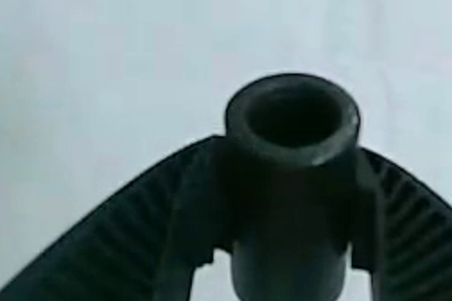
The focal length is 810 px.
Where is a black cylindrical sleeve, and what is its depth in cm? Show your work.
Pixel: (293, 240)
Opposite edges: (228, 197), (361, 197)
Size in pixels = 361 - 228 = 133 px
True size ~ 2.1 cm
Depth = focal length * true size / size in pixels = 810 * 2.1 / 133 = 12.8 cm
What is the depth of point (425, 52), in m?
0.282
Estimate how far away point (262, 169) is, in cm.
11.8
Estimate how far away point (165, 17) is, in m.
0.274
